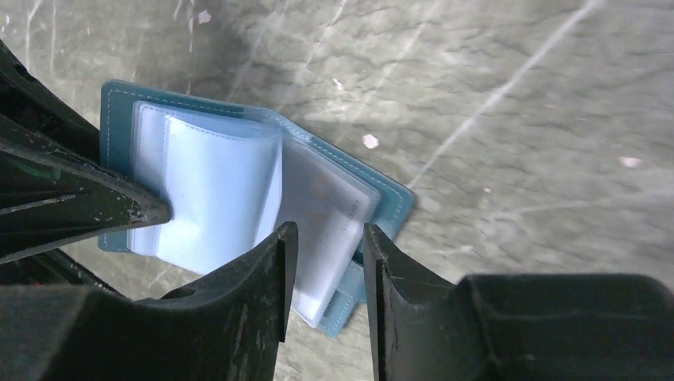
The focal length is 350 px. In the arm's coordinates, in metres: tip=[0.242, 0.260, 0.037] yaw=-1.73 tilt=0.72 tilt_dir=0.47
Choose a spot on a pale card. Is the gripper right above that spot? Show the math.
Pale card: at (327, 208)
Spot straight below the gripper: (353, 213)
Error right in the image ≈ -0.014 m
Error up in the image ≈ 0.000 m
Image right, in the arm's axes = (cos(yaw), sin(yaw)) = (cos(-1.73), sin(-1.73)) = (-0.159, -0.987)
Image up, in the arm's axes = (-sin(yaw), cos(yaw)) = (0.987, -0.159)
Move = error right × image right + error up × image up = -0.014 × (-0.159, -0.987) + 0.000 × (0.987, -0.159) = (0.002, 0.014) m
Target = tip + move = (0.242, 0.260) + (0.002, 0.014) = (0.244, 0.274) m
Distance to move = √(0.002² + 0.014²) = 0.014 m
Lined up (within 0.02 m)? 0.014 < 0.02, so yes
